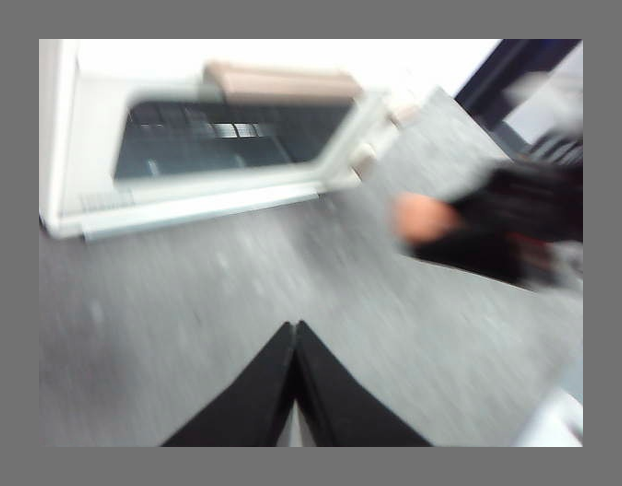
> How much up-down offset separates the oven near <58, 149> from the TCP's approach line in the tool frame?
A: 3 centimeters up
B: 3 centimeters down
A
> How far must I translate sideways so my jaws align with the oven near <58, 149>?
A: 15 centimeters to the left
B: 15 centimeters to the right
A
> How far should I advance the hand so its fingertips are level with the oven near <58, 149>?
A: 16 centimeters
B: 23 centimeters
A
